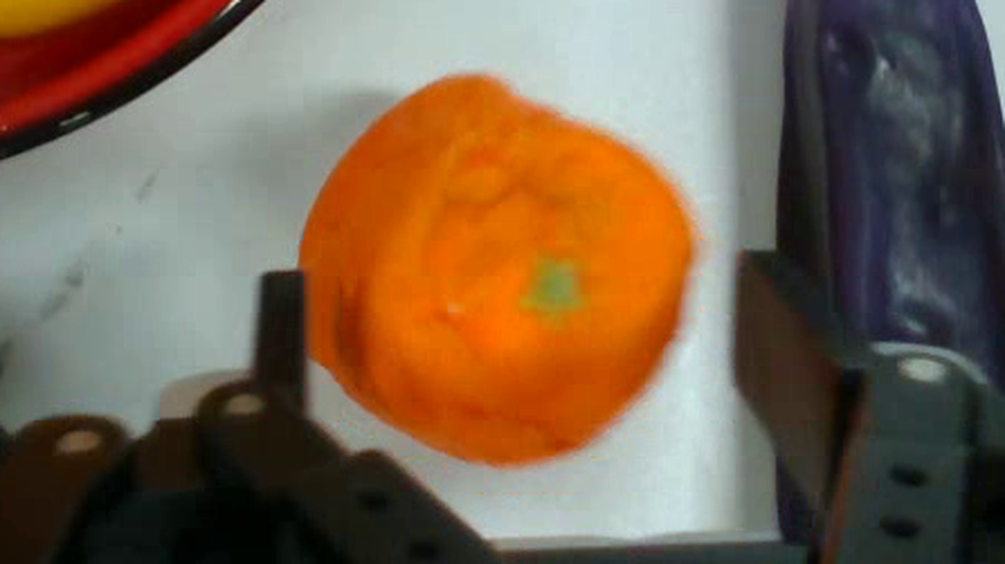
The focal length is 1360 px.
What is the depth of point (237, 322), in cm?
25.2
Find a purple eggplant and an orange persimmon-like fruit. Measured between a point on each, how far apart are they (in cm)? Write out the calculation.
Purple eggplant: pixel (900, 214), depth ≈ 20.4 cm
Orange persimmon-like fruit: pixel (495, 257), depth ≈ 18.8 cm
Difference in the image plane ≈ 6.3 cm
Depth difference = 20.4 - 18.8 = 1.6 cm
Distance = √(difference in the image plane² + depth difference²) = √(6.3² + 1.6²) = 6.5 cm
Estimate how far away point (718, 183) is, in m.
0.249
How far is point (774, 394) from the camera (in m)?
0.167
